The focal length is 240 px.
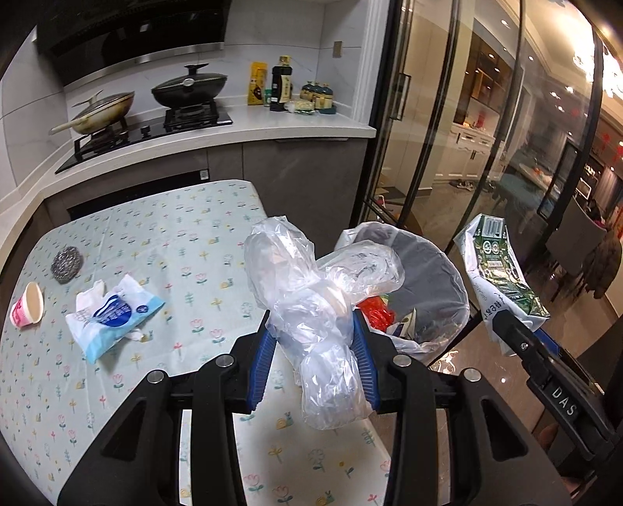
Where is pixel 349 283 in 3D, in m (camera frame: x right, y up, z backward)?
(0.021, -0.018, -0.136)

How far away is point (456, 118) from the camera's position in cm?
57.0

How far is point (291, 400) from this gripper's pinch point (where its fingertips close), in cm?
14.6

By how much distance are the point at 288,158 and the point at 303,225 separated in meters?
0.338

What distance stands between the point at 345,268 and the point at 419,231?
830 mm

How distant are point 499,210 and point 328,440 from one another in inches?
26.94

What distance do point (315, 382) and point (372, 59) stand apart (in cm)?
104.8

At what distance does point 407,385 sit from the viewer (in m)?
0.061

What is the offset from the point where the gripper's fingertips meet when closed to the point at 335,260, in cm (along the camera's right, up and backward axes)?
(1.4, 3.0, -1.3)

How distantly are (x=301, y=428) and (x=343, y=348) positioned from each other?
6.23 inches

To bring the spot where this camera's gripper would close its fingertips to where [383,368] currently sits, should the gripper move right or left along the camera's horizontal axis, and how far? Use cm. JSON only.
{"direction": "right", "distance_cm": 2.5}

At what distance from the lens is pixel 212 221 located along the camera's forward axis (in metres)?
0.413

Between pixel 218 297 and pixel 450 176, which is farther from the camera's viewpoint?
pixel 450 176

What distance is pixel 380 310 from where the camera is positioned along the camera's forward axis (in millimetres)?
438

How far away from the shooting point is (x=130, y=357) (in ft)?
0.692

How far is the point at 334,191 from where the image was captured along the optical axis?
100.8 cm

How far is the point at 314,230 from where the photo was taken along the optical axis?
1.116m

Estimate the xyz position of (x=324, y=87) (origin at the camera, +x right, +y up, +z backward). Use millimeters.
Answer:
(56, 767, -923)

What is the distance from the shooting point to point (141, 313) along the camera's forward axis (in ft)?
0.797

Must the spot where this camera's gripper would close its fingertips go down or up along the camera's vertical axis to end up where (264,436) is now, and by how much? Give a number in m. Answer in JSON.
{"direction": "down", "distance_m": 0.146}

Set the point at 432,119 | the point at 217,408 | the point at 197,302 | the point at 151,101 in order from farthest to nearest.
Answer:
the point at 151,101, the point at 432,119, the point at 197,302, the point at 217,408

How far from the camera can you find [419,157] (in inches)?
29.83

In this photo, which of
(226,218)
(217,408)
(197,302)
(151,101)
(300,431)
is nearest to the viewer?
(217,408)

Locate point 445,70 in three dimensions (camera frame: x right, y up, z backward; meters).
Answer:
(0.426, 0.585, -0.510)

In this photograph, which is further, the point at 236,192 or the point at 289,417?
the point at 236,192

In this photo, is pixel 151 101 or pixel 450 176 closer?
pixel 450 176

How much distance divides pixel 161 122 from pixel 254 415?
3.630 ft
